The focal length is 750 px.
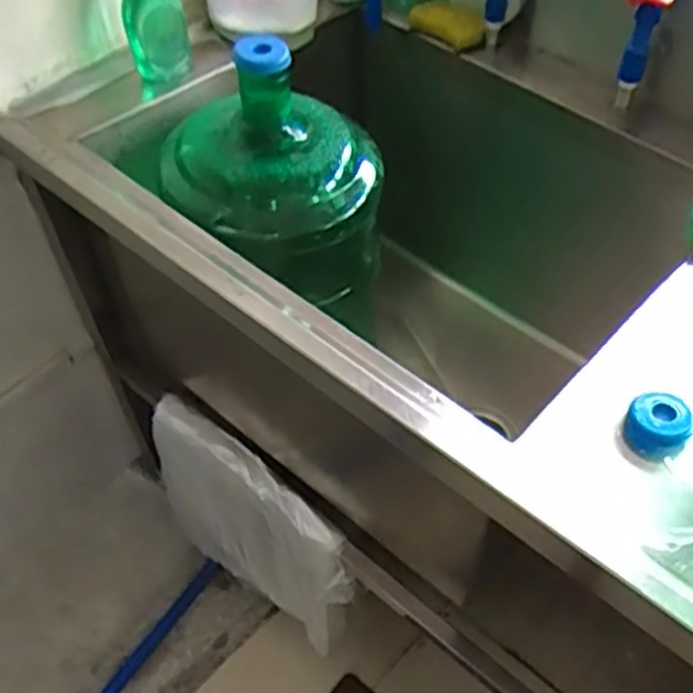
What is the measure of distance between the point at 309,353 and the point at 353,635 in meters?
0.799

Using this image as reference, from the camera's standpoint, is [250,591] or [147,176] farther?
[250,591]

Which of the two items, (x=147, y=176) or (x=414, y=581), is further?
(x=414, y=581)

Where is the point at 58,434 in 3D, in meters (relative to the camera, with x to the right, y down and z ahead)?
(-0.422, 0.135, 1.142)

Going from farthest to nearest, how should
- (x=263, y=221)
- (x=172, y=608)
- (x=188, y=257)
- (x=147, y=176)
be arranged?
(x=172, y=608)
(x=147, y=176)
(x=263, y=221)
(x=188, y=257)

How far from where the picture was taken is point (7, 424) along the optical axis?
106.0 centimetres

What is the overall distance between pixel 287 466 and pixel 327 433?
34.1cm

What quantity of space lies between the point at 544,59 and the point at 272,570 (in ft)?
2.706

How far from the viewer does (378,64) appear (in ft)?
3.691

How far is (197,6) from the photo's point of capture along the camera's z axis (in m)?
0.963

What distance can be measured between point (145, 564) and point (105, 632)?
0.403 ft

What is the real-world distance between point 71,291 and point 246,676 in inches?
28.03

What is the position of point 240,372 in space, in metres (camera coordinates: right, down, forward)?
(-0.178, 0.048, 1.299)

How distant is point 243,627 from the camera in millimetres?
1287

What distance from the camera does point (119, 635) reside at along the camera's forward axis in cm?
123.2

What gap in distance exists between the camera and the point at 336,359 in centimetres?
64.8

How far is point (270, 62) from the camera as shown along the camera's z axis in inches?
31.54

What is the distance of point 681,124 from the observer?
1.003 m

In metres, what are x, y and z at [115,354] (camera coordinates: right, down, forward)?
(-0.320, 0.016, 1.086)

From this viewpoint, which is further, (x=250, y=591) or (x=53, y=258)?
(x=250, y=591)

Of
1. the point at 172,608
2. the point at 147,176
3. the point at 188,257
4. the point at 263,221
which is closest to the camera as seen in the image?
the point at 188,257

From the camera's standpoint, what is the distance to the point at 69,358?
1.074m

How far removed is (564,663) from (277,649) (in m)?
0.521
